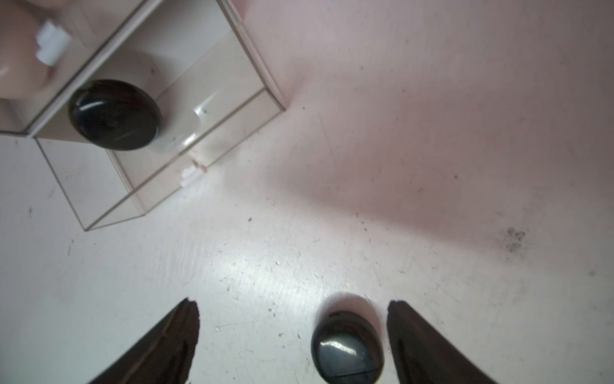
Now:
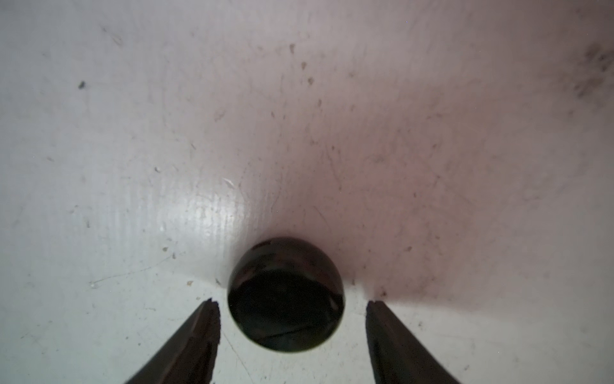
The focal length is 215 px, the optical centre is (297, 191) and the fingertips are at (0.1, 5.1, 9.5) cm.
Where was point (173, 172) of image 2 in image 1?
[285, 265]
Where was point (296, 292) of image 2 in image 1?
[354, 348]
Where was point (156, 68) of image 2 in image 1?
[289, 216]
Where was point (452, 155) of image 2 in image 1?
[444, 274]
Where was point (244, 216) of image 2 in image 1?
[322, 295]
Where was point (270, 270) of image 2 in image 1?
[338, 332]
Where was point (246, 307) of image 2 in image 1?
[322, 354]
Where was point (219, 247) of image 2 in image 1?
[303, 313]
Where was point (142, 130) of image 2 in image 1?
[274, 242]
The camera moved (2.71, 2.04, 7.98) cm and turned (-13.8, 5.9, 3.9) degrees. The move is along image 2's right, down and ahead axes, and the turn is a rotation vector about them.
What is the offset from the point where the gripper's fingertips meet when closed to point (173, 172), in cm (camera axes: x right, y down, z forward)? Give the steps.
Match in image 1: (285, 265)
Lens distortion: small
With the camera's turn undone = (285, 265) rotated by (13.8, -5.9, -3.9) degrees = (267, 212)
Shift in x = 267 - 173 = 94 px
Pixels from centre = 267 - 297 = -30 px
Depth = (focal length · move right - pixels from centre · move ahead) / shift = (215 · 2.71 - (-30) · 7.98) / 94 = (582.65 - (-239.4)) / 94 = 822.05 / 94 = 8.7 cm
Right of the camera = (x - centre x) · depth / focal length = (173 - 297) · 8.7 / 215 = -5.0 cm
Down from the camera = (y - centre y) · depth / focal length = (172 - 191) · 8.7 / 215 = -0.8 cm
From the fingertips = (right, down, depth) - fingertips = (-5.0, -0.8, 8.7) - (0.1, 5.1, 9.5) = (-5.1, -5.9, -0.8) cm
Is that point where the fingertips would close? no
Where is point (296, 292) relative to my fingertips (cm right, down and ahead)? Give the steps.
Match in image 1: (354, 348)
Lens distortion: small
With the camera's turn undone = (354, 348) rotated by (13.8, -5.9, -3.9) degrees = (333, 274)
Shift in x = 333 - 296 = 37 px
Pixels from centre = 333 - 297 = 36 px
Depth = (focal length · move right - pixels from centre · move ahead) / shift = (215 · 2.71 - 36 · 7.98) / 37 = (582.65 - 287.28) / 37 = 295.37 / 37 = 8.0 cm
Right of the camera ≈ 0.0 cm
Down from the camera ≈ 3.5 cm
From the fingertips = (right, down, depth) - fingertips = (0.0, 3.5, 8.0) - (0.1, 5.1, 9.5) = (-0.1, -1.6, -1.5) cm
Is that point where the fingertips would close? no
